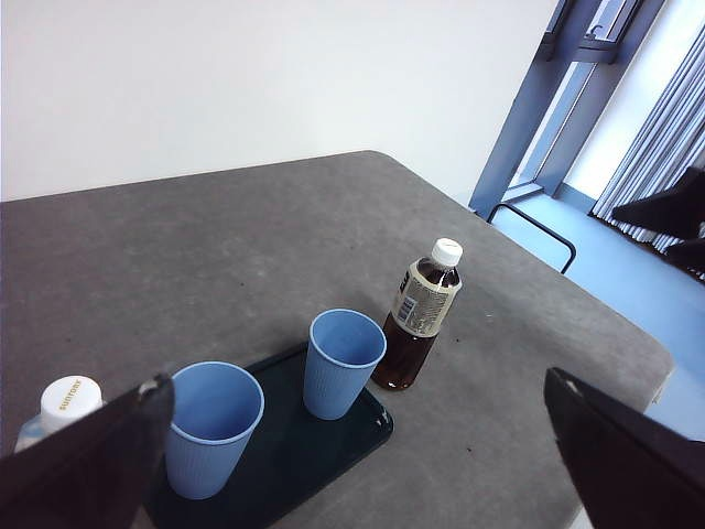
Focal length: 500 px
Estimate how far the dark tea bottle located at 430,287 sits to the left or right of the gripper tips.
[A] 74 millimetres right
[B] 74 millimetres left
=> A
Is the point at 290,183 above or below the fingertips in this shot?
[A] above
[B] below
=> A
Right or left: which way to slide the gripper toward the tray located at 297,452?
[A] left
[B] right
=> A
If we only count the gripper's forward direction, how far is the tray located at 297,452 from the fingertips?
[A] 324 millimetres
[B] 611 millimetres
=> A
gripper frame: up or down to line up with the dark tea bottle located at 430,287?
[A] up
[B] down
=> B
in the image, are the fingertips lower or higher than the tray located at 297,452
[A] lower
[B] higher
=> B
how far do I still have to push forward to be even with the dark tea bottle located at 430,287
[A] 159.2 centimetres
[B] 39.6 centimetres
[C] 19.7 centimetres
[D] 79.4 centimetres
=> B
